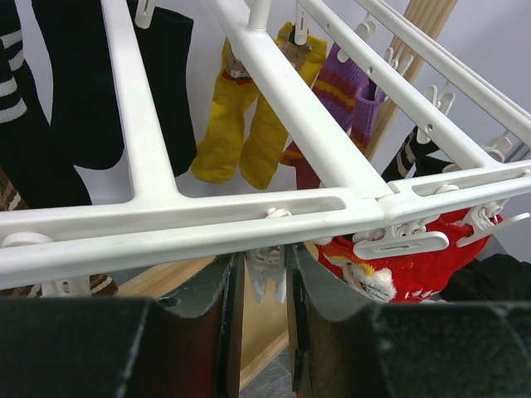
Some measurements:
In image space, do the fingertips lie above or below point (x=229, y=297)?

above

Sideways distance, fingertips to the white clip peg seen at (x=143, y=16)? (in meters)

left by 0.122 m

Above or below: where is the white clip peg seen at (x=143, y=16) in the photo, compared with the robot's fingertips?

above

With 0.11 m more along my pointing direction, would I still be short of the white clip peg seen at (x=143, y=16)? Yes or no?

yes

